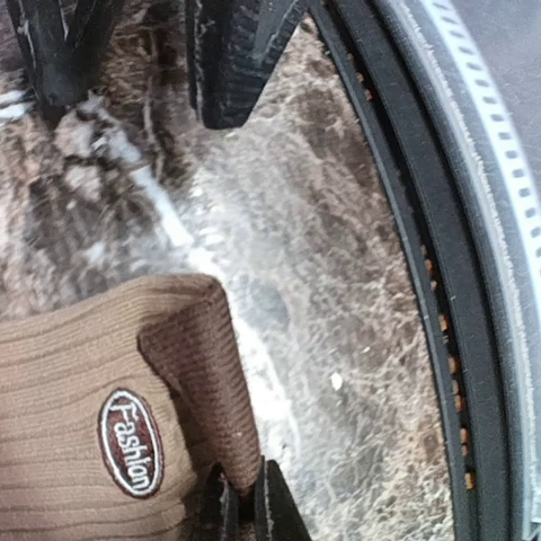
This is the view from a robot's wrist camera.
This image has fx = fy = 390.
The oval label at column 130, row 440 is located 3.3 cm from the end effector's fingertips.
